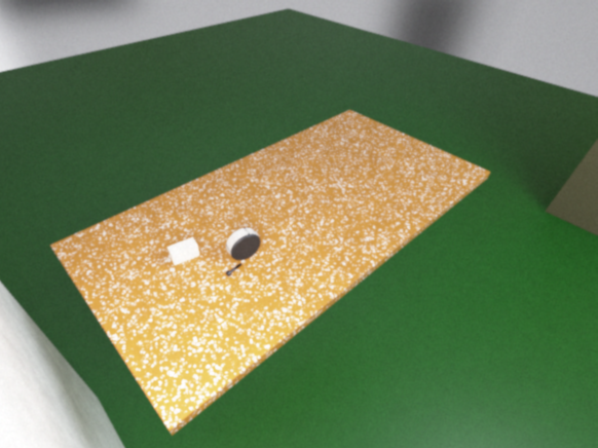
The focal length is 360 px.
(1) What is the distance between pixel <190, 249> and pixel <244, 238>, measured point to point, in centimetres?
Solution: 14.5
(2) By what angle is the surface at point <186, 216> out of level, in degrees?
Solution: 0
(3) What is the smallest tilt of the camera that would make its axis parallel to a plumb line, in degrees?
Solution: 48
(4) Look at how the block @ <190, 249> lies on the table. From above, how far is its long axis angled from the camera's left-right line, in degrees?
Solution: 35
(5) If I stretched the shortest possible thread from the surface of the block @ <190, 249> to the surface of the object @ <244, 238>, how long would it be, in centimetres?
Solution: 7.5
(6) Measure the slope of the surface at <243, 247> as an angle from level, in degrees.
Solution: 89
